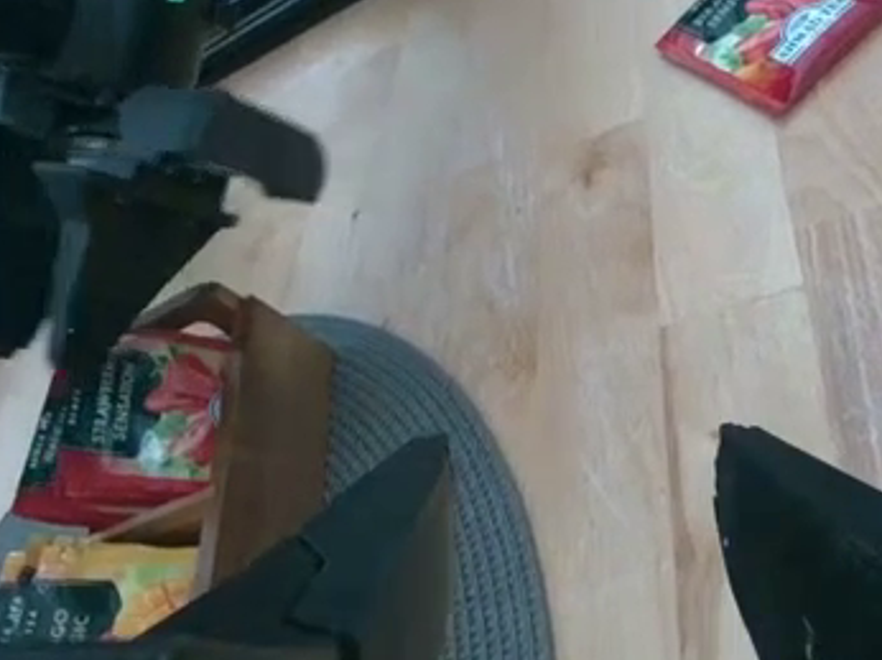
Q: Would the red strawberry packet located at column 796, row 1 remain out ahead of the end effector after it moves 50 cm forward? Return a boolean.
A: False
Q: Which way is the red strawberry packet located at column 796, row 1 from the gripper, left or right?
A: The answer is right.
